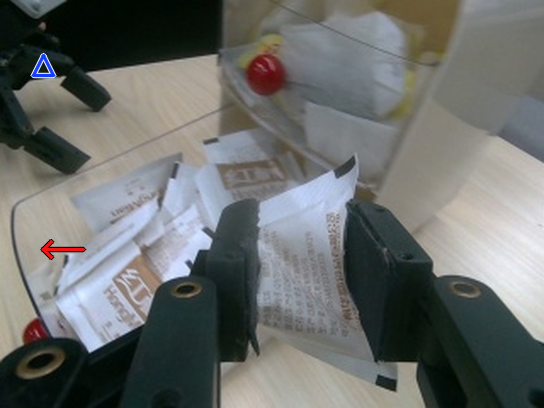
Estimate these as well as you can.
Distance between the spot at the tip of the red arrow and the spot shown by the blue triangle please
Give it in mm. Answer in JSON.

{"estimate_mm": 178}

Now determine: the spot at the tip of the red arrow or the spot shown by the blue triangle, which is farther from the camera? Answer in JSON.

{"estimate": "spot shown by the blue triangle"}

